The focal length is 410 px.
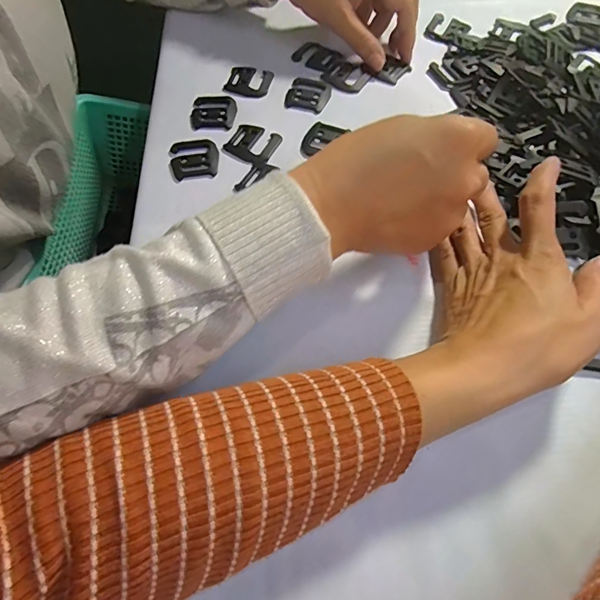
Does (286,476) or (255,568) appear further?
(255,568)

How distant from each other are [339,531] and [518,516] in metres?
0.092

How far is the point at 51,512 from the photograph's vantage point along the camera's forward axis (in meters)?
0.146

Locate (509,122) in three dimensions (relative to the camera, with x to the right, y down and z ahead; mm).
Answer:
(175, -149, 345)

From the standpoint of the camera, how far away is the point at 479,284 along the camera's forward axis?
0.235m

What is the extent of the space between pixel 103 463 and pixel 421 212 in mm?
179

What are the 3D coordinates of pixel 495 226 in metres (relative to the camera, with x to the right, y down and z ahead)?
(0.122, -0.046, 0.258)

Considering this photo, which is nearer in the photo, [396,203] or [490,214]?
[396,203]

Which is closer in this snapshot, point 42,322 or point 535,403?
point 42,322

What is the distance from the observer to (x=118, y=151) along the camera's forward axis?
1.671 ft

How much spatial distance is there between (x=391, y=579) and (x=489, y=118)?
1.140ft

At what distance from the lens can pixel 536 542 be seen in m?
0.205

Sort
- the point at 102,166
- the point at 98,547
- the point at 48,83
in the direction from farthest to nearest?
the point at 102,166 > the point at 48,83 > the point at 98,547

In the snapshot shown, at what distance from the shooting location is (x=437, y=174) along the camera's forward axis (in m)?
0.197

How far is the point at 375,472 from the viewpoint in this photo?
185mm

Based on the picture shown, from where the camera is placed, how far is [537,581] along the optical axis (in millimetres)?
196

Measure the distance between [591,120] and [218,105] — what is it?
303mm

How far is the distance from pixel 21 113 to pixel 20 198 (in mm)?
58

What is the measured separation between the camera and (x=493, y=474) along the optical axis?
0.220 metres

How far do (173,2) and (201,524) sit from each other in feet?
1.570

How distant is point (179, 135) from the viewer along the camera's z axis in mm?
336

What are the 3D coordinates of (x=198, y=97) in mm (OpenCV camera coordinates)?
(-89, -177, 361)

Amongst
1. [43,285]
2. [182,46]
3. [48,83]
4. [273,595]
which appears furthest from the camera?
[182,46]
